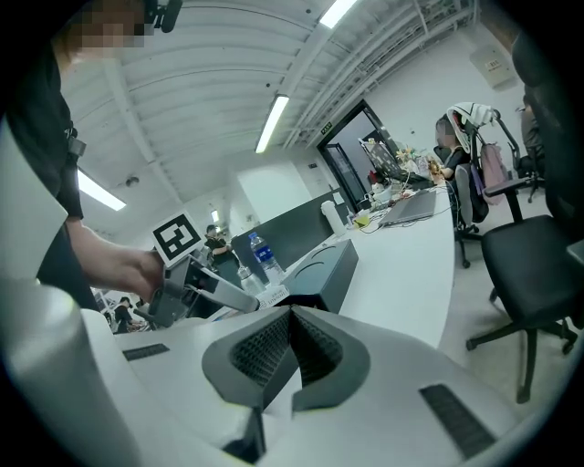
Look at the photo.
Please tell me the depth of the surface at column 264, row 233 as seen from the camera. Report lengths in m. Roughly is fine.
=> 0.60 m
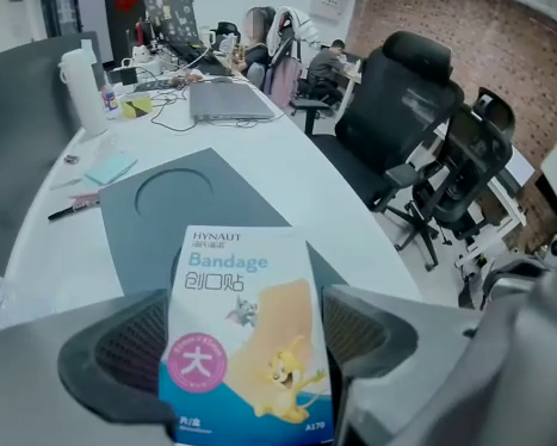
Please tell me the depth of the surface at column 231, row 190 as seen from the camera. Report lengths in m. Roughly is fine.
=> 0.18 m
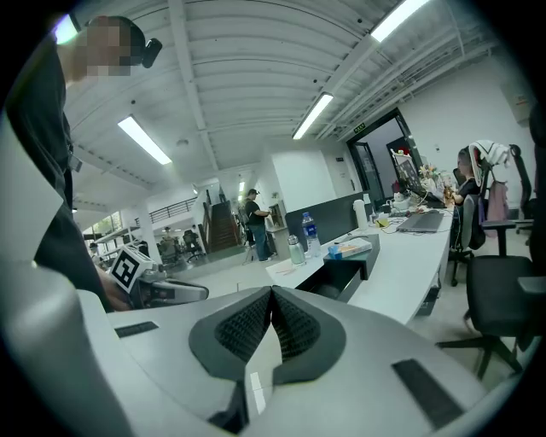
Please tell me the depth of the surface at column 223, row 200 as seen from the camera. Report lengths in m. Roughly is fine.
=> 3.69 m
